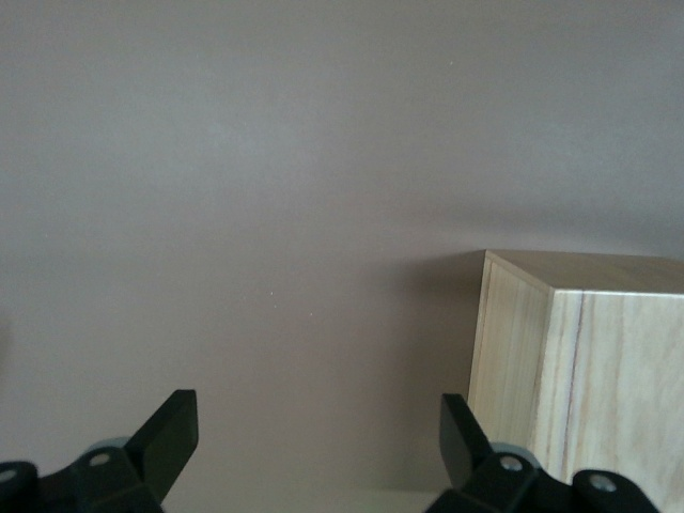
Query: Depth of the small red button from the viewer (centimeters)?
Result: no small red button in this image
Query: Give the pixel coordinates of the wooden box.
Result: column 577, row 364
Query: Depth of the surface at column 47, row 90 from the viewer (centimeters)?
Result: about 57.0 centimeters
